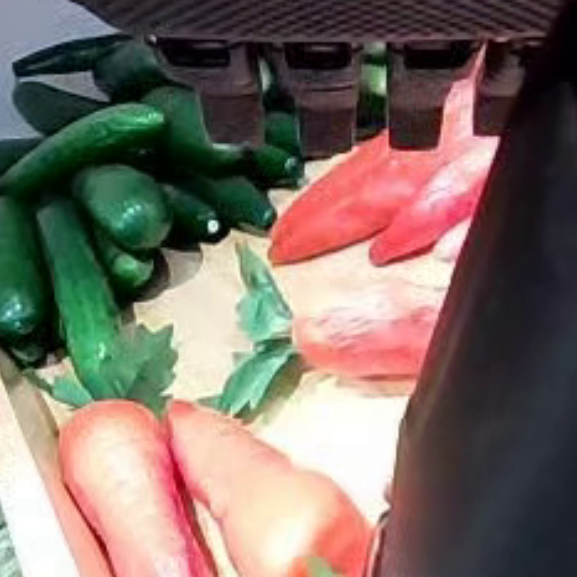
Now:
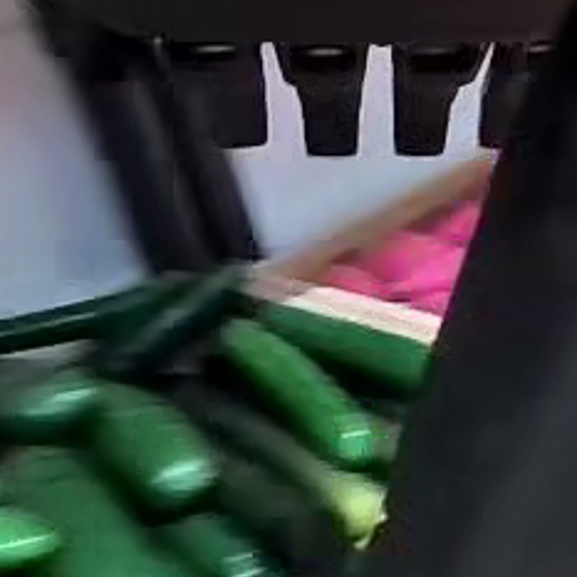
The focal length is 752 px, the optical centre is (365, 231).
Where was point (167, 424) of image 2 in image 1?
hidden
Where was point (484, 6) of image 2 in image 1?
on the gripper
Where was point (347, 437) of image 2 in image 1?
hidden
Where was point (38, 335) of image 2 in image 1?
hidden
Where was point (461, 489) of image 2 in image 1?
on the gripper
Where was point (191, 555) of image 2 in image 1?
[265, 127]
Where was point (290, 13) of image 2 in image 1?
on the gripper
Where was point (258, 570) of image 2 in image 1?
hidden
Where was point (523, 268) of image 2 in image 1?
on the gripper
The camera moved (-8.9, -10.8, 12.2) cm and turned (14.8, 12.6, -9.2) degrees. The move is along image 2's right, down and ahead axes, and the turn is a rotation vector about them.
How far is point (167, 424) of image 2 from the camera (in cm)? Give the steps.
Match in image 1: hidden, so can't triangulate
Depth by eye: about 38.2 cm
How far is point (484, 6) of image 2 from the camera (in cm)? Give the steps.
Match in image 1: it moves with the camera, so can't triangulate
Depth by eye: about 6.8 cm
